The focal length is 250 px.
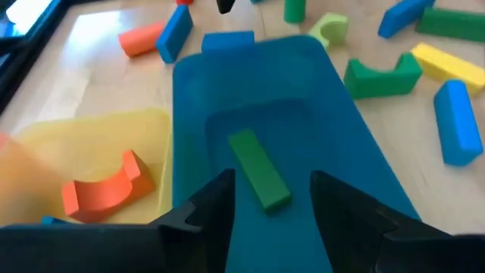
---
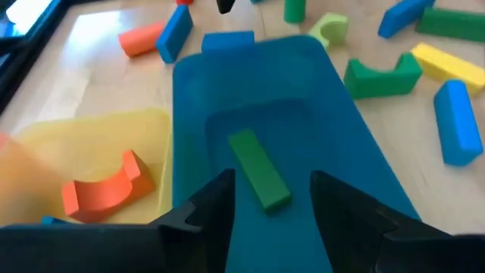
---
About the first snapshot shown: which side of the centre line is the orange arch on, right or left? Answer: left
